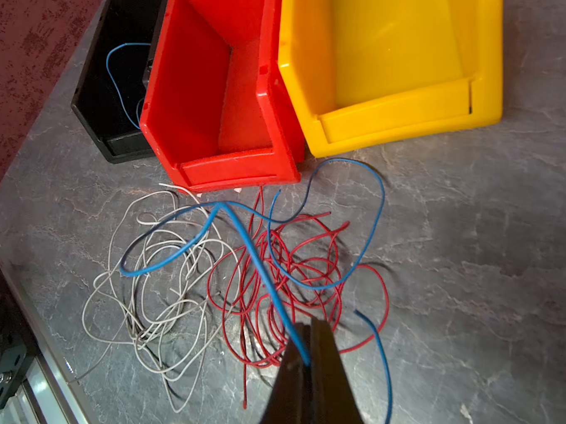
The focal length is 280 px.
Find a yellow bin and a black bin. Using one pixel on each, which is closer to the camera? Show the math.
Yellow bin: pixel (392, 26), depth ≈ 24.2 cm
Black bin: pixel (130, 22), depth ≈ 34.6 cm
Depths: 24.2 < 34.6
Answer: yellow bin
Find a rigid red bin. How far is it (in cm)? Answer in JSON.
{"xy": [219, 123], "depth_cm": 29.5}
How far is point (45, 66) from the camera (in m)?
0.563
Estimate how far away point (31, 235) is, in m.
0.405
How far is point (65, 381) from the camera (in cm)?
29.1
